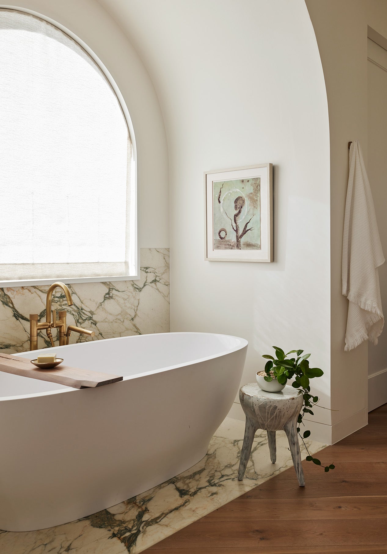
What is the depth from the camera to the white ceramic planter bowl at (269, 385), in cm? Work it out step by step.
Edges: (256, 373), (281, 390)
Physical size parallel to the image plane: about 14.9 cm
Apparent size = sqrt((281 - 256)^2 + (390 - 373)^2) = 30 px
Focal length: about 470 px
Depth = focal length * physical size / apparent size = 470 * 14.9 / 30 = 233.4 cm
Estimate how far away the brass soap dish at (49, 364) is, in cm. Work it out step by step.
Edges: (30, 362), (63, 360)
Physical size parallel to the image plane: about 14.5 cm
Apparent size = sqrt((63 - 30)^2 + (362 - 360)^2) = 33 px
Depth = focal length * physical size / apparent size = 470 * 14.5 / 33 = 206.5 cm
